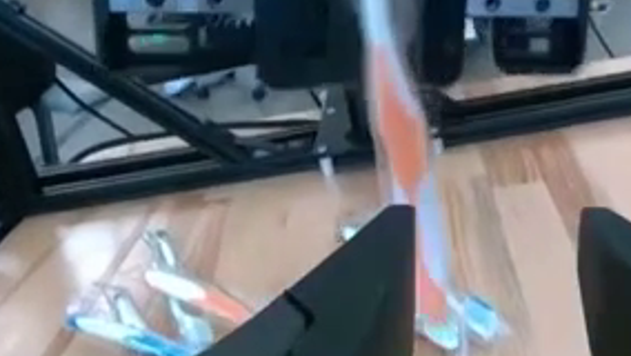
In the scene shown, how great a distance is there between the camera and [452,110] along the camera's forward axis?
0.719 m

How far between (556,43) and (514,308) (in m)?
0.218

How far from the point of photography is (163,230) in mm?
664

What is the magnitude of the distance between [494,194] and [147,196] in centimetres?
34.5

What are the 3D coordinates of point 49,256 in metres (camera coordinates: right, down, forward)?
(-0.222, 0.065, 0.666)

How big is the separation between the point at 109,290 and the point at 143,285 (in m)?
0.023

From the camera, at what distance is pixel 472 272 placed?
494 millimetres

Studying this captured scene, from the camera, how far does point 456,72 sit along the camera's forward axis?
10.21 inches

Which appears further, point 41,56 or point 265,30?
point 41,56

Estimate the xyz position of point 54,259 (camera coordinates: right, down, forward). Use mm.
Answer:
(-217, 66, 664)

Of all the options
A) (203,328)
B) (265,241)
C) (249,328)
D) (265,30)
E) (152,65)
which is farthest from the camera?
(265,241)

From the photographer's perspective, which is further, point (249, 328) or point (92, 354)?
point (92, 354)

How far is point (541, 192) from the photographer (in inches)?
22.44

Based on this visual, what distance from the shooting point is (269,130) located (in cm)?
78.2

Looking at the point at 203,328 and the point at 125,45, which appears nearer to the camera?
the point at 125,45

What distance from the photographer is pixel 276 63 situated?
0.829ft

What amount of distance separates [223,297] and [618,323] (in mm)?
448

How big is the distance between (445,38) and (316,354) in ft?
0.671

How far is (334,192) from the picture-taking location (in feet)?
2.159

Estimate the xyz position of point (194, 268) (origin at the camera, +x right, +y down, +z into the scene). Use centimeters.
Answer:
(-9.0, 6.8, 58.9)

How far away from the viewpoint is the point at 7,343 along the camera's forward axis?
55.1 cm

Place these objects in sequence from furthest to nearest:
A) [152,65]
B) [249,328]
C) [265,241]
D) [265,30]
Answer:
[265,241] > [152,65] > [265,30] > [249,328]

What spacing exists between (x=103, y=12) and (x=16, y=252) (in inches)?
19.05
